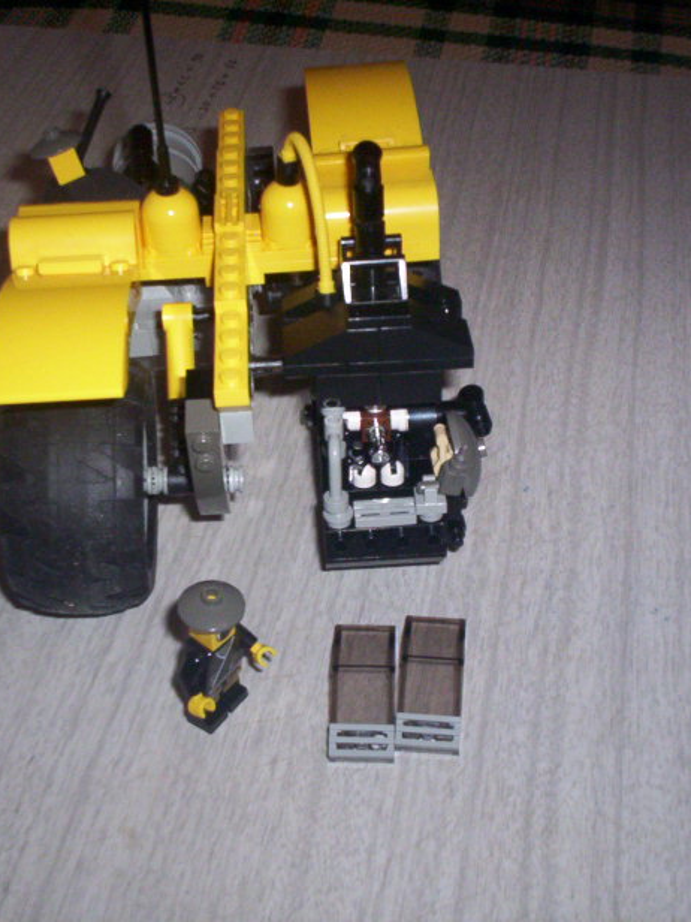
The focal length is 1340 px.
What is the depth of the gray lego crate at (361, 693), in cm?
33.9
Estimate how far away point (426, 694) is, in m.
0.33
